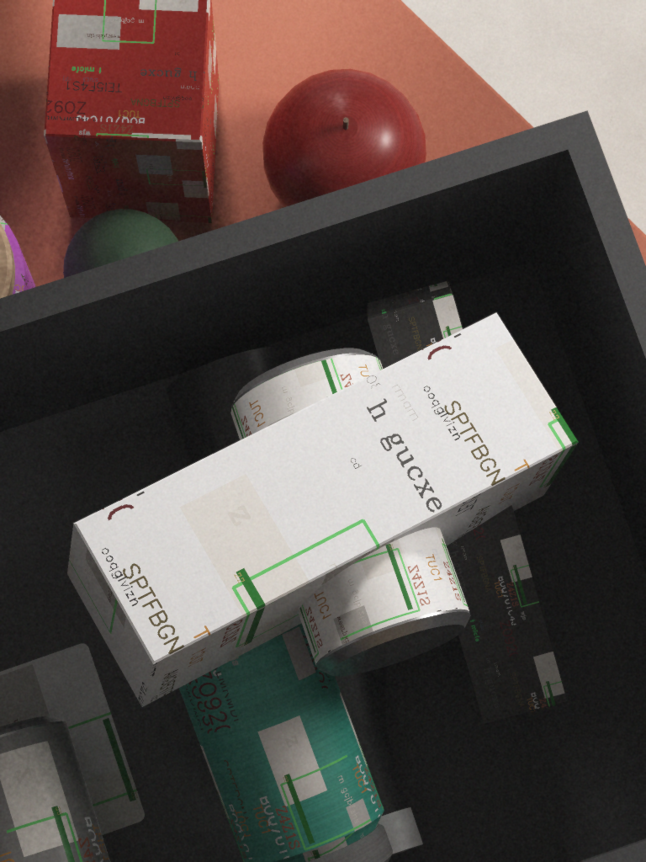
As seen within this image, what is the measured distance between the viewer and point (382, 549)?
980 millimetres

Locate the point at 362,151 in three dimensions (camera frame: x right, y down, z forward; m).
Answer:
(0.018, -0.126, 1.120)

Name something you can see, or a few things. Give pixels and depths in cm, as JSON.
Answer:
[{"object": "box", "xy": [314, 504], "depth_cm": 97.8}]

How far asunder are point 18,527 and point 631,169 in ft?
2.646

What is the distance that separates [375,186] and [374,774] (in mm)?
261

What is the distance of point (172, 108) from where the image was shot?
42.00 inches

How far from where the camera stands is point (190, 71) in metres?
1.070

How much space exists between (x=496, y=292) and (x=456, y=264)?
43mm

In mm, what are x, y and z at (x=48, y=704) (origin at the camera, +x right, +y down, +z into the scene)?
(-126, 125, 1133)

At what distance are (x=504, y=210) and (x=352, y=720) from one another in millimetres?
233

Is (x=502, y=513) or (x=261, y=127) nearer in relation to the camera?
(x=502, y=513)

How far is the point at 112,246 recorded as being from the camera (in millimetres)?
1123

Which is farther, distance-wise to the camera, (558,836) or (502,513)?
(558,836)

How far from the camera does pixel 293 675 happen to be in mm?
1028

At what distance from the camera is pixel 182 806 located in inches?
44.28

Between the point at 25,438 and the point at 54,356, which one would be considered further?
the point at 25,438

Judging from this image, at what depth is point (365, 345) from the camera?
1.170 metres

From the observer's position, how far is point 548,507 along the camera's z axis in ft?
3.787
